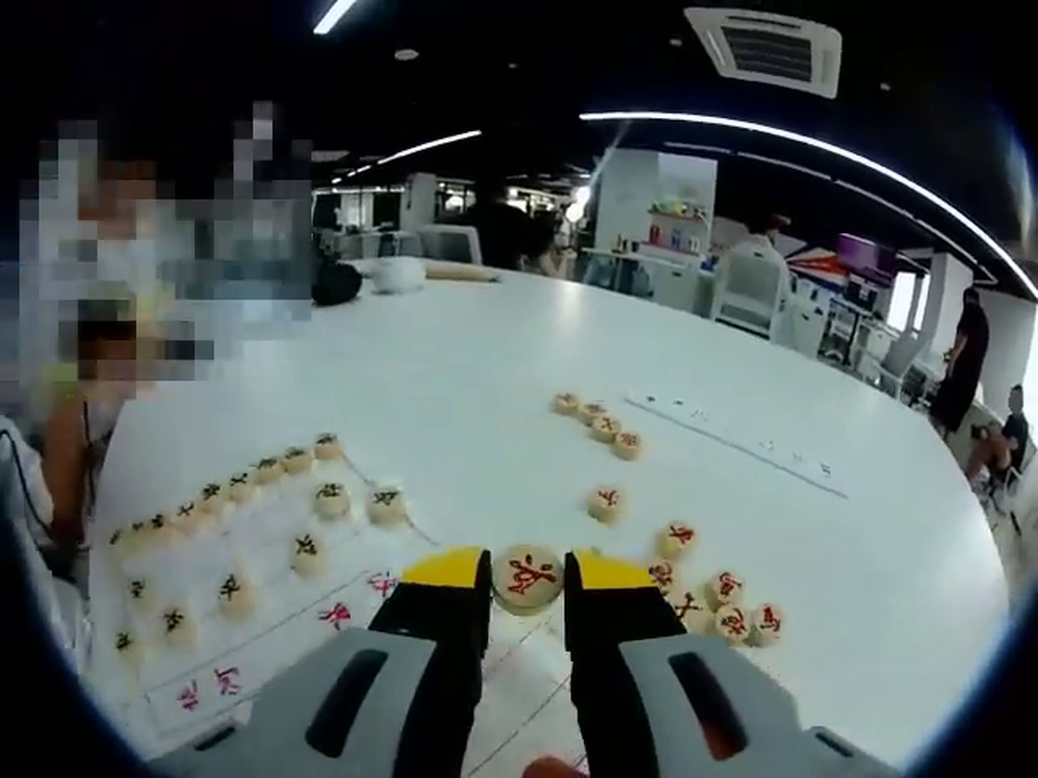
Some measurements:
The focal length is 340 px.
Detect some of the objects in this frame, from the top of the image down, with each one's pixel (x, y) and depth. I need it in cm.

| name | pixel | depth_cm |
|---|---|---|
| white chair | [450, 243] | 148.9 |
| white chair | [751, 282] | 188.9 |
| white paper chessboard | [690, 414] | 35.9 |

